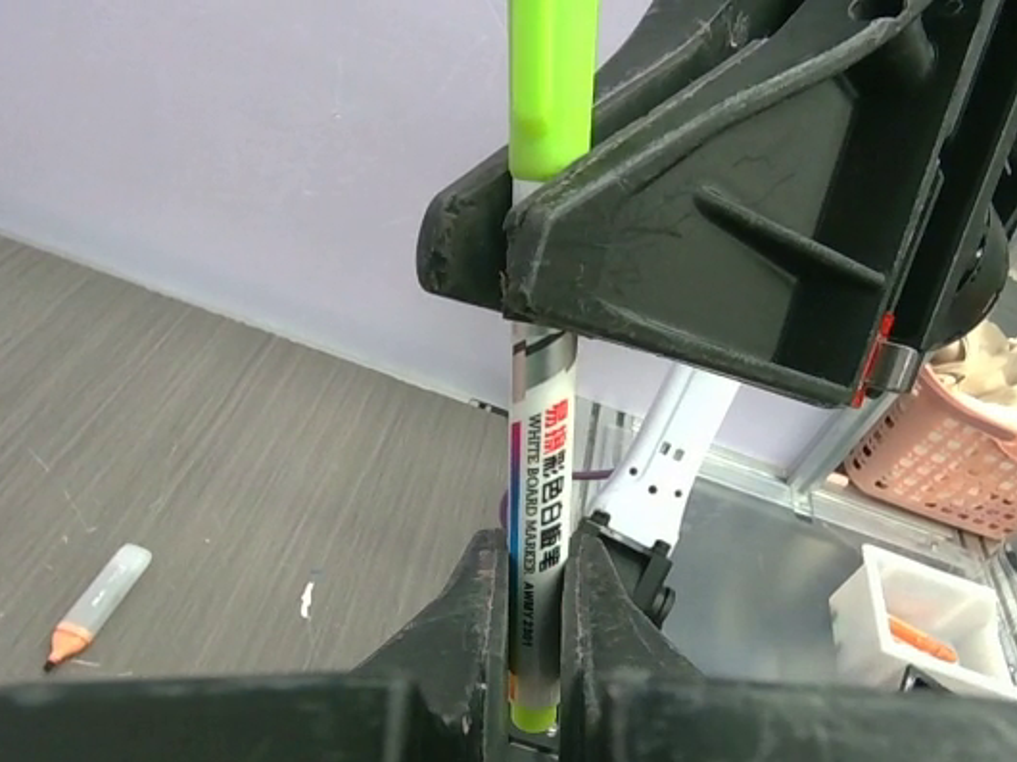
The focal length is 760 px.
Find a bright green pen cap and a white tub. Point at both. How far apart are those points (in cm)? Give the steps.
Bright green pen cap: pixel (553, 87), depth: about 9.2 cm
White tub: pixel (925, 615), depth: about 74.3 cm
Difference in the image plane: about 42.8 cm
Depth difference = 74.3 - 9.2 = 65.1 cm
Distance = sqrt(difference in the image plane^2 + depth difference^2) = sqrt(42.8^2 + 65.1^2) = 77.9 cm
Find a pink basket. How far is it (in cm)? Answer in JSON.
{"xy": [1000, 453], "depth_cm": 80.5}
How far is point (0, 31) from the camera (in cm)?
65.4
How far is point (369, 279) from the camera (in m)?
0.770
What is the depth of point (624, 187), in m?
0.099
